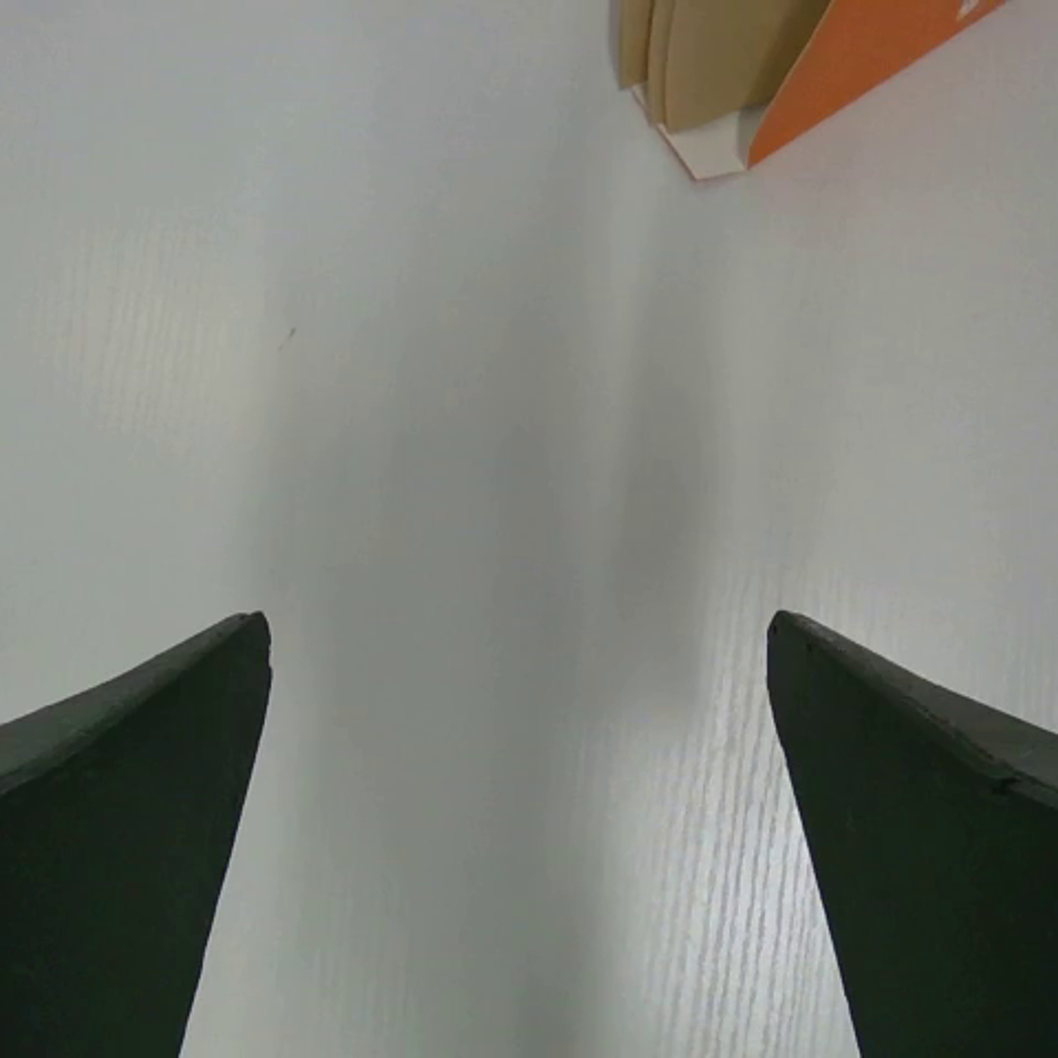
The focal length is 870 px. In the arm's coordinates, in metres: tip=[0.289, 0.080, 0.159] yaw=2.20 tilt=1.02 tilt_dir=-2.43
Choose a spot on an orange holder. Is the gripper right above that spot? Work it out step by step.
Orange holder: at (865, 54)
Where the gripper would land: (579, 638)
Error right in the picture ≈ 0.094 m
Error up in the picture ≈ 0.173 m
Picture right, in the arm's axes = (cos(yaw), sin(yaw)) = (cos(2.20), sin(2.20)) = (-0.589, 0.808)
Picture up, in the arm's axes = (-sin(yaw), cos(yaw)) = (-0.808, -0.589)
Move = error right × picture right + error up × picture up = 0.094 × (-0.589, 0.808) + 0.173 × (-0.808, -0.589) = (-0.195, -0.026) m
Target = tip + move = (0.289, 0.080) + (-0.195, -0.026) = (0.094, 0.054) m
Distance to move = √((-0.195)² + (-0.026)²) = 0.197 m
Lined up (within 0.02 m)? 0.197 ≥ 0.02, so no
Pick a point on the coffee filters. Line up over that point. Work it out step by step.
Coffee filters: at (710, 45)
Where the gripper would land: (579, 638)
Error right in the picture ≈ 0.048 m
Error up in the picture ≈ 0.185 m
Picture right, in the arm's axes = (cos(yaw), sin(yaw)) = (cos(2.20), sin(2.20)) = (-0.589, 0.808)
Picture up, in the arm's axes = (-sin(yaw), cos(yaw)) = (-0.808, -0.589)
Move = error right × picture right + error up × picture up = 0.048 × (-0.589, 0.808) + 0.185 × (-0.808, -0.589) = (-0.178, -0.070) m
Target = tip + move = (0.289, 0.080) + (-0.178, -0.070) = (0.111, 0.010) m
Distance to move = √((-0.178)² + (-0.070)²) = 0.191 m
Lined up before the move (within 0.02 m)? 0.191 ≥ 0.02, so no
